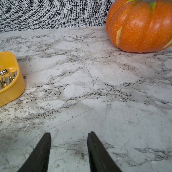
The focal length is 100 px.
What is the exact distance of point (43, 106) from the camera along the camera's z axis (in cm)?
25.4

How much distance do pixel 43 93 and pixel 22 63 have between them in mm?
176

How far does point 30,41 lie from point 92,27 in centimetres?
32.2

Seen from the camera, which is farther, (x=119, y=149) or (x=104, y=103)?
(x=104, y=103)

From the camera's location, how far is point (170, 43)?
12.56 inches

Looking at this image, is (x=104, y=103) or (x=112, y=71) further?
(x=112, y=71)

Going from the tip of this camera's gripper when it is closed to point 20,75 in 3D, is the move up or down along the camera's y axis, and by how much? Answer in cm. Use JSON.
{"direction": "up", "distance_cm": 7.5}

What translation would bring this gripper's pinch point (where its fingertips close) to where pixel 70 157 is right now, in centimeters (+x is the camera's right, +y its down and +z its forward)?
(-1.6, 9.0, 10.5)

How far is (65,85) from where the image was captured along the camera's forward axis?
0.297 m

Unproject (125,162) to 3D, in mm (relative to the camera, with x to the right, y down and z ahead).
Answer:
(74, 138, 207)

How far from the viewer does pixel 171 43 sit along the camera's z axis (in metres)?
0.325

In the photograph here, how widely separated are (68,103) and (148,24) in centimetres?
28.9

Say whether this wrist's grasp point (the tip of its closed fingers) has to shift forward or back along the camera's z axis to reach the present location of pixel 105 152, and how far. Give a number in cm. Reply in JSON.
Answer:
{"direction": "back", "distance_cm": 2.1}

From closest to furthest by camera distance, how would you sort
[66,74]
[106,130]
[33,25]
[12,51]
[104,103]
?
[106,130], [104,103], [66,74], [12,51], [33,25]

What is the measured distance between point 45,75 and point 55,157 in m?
0.223

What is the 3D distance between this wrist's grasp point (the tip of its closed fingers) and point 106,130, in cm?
16.1

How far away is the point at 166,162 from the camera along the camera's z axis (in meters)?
0.215

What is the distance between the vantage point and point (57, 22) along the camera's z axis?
49.8 cm

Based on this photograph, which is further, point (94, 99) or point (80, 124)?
point (94, 99)

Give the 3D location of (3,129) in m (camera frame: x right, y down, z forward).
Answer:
(-0.208, 0.104, 0.214)

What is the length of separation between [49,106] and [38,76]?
11.9 cm

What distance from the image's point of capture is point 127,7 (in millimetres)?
296

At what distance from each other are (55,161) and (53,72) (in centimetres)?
23.6

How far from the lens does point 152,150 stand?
8.80 inches

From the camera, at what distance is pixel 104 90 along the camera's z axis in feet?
0.973

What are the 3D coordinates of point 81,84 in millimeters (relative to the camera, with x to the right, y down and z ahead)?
(-18, -4, 304)

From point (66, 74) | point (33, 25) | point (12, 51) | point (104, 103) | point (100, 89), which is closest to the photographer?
point (104, 103)
